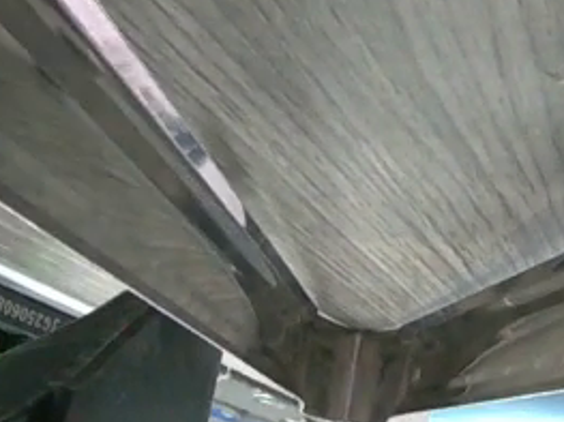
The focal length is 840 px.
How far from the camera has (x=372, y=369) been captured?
20.0 centimetres

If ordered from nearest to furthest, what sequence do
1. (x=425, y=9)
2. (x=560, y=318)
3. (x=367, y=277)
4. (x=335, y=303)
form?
(x=425, y=9) → (x=560, y=318) → (x=367, y=277) → (x=335, y=303)

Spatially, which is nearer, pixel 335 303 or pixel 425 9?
pixel 425 9

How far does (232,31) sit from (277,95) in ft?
0.047

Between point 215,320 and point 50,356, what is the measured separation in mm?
35

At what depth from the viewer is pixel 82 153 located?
0.108 metres

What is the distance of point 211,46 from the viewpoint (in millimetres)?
101

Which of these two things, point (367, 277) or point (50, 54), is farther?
point (367, 277)

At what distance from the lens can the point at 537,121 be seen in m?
0.100

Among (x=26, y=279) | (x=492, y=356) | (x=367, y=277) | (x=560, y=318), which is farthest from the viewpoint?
(x=26, y=279)

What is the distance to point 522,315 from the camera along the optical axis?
5.64 inches

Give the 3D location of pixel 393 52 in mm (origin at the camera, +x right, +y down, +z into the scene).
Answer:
(13, -18, 93)

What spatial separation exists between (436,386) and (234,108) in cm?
8.2

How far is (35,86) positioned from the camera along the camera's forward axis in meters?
0.100

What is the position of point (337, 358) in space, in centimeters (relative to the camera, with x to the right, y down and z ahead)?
(1.4, 3.5, 20.1)

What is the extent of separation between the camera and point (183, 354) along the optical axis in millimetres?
115

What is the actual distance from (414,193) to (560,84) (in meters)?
0.041

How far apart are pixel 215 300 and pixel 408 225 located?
35 millimetres

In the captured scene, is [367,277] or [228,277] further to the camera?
[367,277]

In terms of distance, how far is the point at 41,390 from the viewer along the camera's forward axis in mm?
89

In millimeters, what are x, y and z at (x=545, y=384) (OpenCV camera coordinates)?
(39, 26, 122)

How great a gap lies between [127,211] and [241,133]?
0.062ft

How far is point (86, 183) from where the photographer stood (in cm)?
10.9
